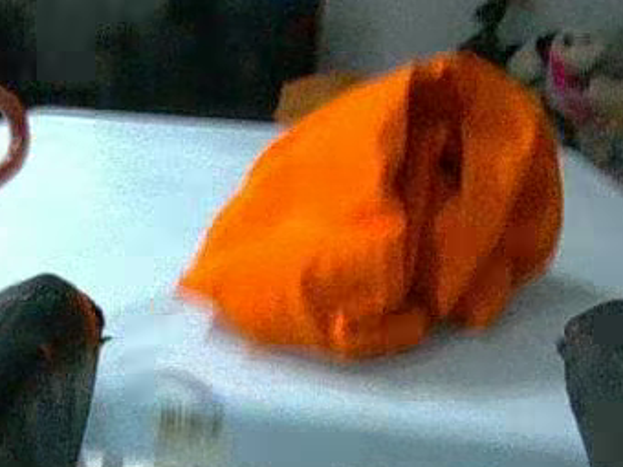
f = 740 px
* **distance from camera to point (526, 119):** 15.0 inches.
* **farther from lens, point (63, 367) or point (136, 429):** Point (136, 429).
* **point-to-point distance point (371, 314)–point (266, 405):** 2.6 inches.
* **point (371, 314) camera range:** 13.0 inches.
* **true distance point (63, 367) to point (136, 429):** 8.8 inches.
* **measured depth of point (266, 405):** 11.7 inches.
